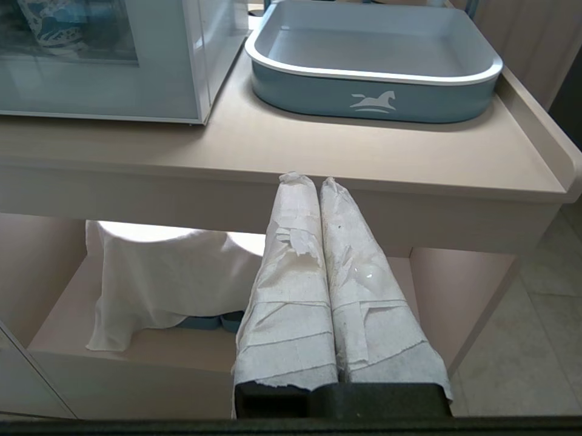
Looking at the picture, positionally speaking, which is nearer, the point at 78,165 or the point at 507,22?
the point at 78,165

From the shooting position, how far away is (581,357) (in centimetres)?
127.0

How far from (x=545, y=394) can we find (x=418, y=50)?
1.10 metres

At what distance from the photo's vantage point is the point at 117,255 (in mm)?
721

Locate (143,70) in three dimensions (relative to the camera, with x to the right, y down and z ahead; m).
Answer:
(-0.164, -0.163, 0.430)

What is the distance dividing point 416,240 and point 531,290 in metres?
1.20

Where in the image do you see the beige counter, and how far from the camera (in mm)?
(233,151), 452 mm

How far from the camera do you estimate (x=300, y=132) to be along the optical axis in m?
0.49

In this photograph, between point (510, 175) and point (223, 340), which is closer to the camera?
point (510, 175)

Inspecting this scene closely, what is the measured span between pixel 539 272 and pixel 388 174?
1.35 metres

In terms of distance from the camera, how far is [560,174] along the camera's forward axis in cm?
43.3

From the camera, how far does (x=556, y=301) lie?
1.40 meters

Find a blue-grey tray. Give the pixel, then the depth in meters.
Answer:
(373, 97), 0.495 meters

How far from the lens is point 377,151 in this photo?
0.46m

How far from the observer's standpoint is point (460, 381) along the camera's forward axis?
1.19 m

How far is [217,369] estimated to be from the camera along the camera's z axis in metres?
0.78

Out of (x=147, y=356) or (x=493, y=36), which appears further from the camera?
(x=493, y=36)

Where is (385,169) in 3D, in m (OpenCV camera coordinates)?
(0.104, -0.054, 0.436)

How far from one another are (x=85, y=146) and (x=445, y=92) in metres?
0.44
